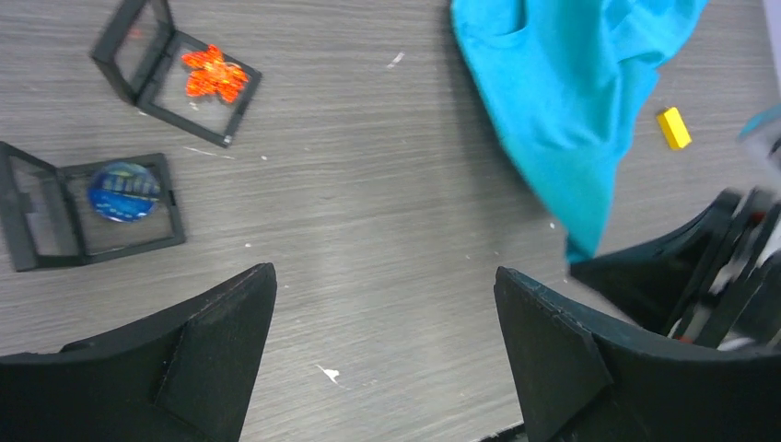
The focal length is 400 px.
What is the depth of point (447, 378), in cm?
37.2
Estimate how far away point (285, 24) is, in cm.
34.5
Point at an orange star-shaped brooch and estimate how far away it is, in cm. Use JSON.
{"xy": [220, 78], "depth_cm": 30.5}
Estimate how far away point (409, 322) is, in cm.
36.3
